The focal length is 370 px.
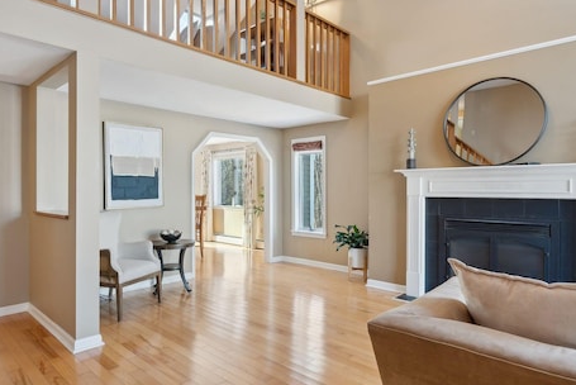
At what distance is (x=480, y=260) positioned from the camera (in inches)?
161

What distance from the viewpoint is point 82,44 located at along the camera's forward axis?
105 inches

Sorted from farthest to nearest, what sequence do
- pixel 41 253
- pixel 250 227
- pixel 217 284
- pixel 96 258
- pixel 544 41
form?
pixel 250 227, pixel 217 284, pixel 544 41, pixel 41 253, pixel 96 258

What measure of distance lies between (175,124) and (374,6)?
3.12 metres

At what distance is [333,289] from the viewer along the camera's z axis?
4.67 m

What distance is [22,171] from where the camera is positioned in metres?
3.57

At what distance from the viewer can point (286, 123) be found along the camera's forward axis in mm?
5829

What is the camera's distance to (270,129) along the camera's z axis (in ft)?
20.5

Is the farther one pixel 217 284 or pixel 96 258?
pixel 217 284

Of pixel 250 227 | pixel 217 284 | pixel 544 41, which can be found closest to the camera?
pixel 544 41

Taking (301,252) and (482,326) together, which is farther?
(301,252)

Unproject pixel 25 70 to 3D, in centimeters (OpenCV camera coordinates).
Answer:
(-230, -107, 308)

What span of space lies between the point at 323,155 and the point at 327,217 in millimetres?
962

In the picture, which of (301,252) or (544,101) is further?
(301,252)

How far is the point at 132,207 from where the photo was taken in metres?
4.43

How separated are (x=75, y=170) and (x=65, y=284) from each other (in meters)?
0.94

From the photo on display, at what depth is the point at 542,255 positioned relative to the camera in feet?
12.2

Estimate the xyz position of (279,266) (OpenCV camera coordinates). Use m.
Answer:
(-0.16, 1.17, 5.95)

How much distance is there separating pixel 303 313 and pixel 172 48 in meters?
2.77

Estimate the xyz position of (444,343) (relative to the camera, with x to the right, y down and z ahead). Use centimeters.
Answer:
(48, 46, 120)

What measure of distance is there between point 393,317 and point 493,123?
11.0ft

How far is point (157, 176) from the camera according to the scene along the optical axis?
15.3ft

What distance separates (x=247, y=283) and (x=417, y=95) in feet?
10.1
